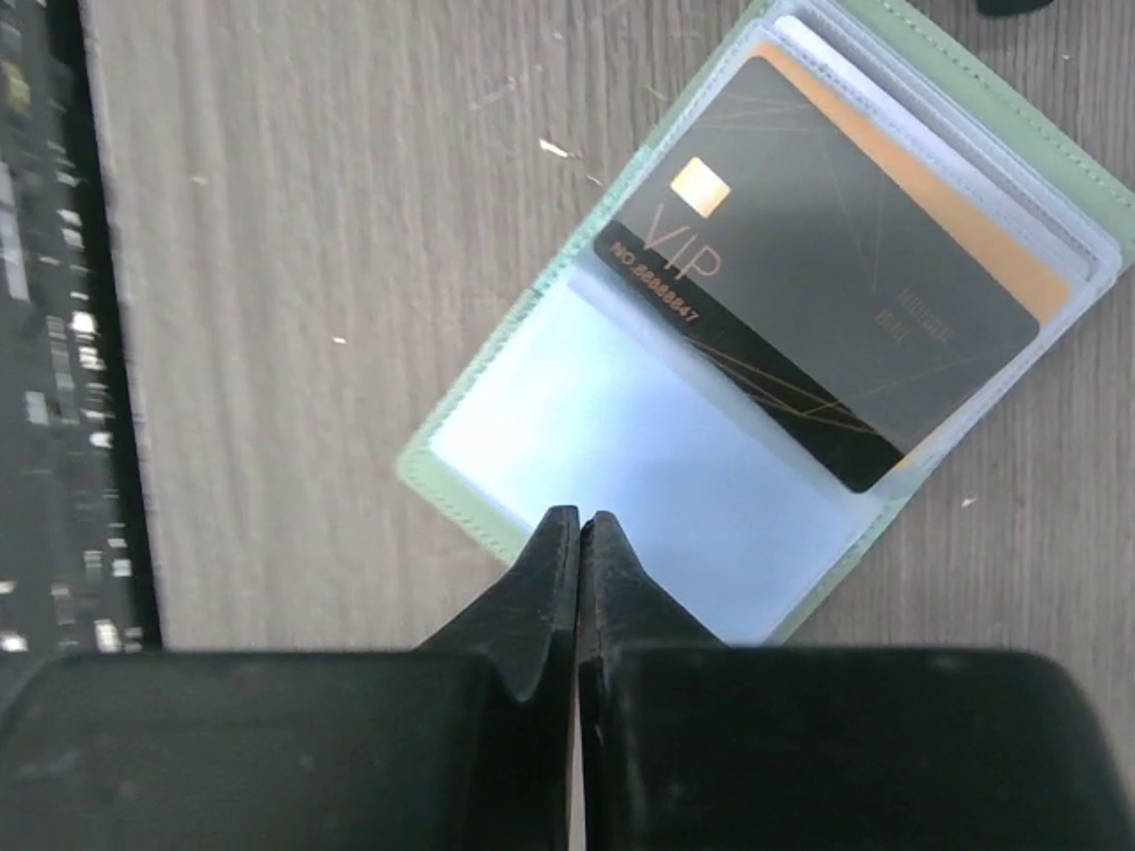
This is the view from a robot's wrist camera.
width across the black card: 87 mm.
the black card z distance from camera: 173 mm.
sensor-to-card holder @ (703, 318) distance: 177 mm.
